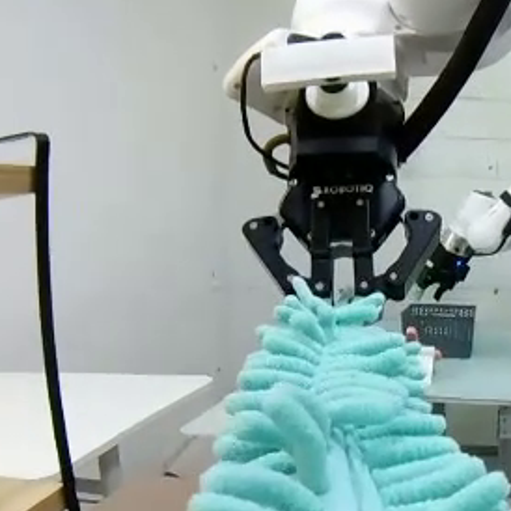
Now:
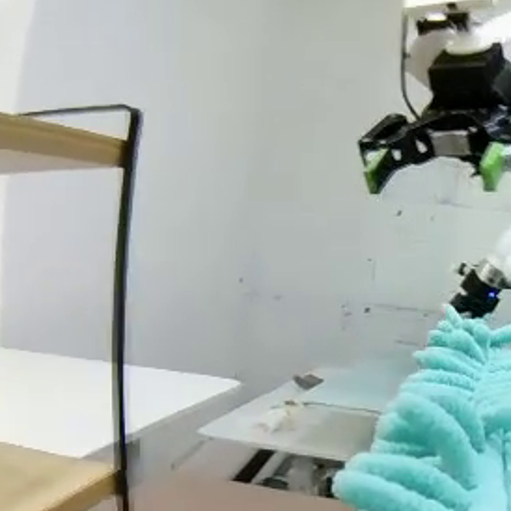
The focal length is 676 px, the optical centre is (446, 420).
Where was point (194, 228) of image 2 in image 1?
[159, 229]
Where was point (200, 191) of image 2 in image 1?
[161, 191]
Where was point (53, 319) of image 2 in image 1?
[26, 337]
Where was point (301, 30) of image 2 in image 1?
[246, 20]
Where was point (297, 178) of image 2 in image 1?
[257, 167]
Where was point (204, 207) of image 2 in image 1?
[166, 207]
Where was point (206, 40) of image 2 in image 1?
[150, 40]
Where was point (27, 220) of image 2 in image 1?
out of view
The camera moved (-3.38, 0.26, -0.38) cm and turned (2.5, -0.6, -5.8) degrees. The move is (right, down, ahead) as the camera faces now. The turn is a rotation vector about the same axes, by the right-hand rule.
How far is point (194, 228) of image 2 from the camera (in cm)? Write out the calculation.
In image 1: (159, 229)
Lens distortion: too large to triangulate
Depth by eye ≈ 260.0 cm
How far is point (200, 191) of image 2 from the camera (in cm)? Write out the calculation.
In image 1: (161, 191)
Lens distortion: too large to triangulate
Depth by eye ≈ 258.3 cm
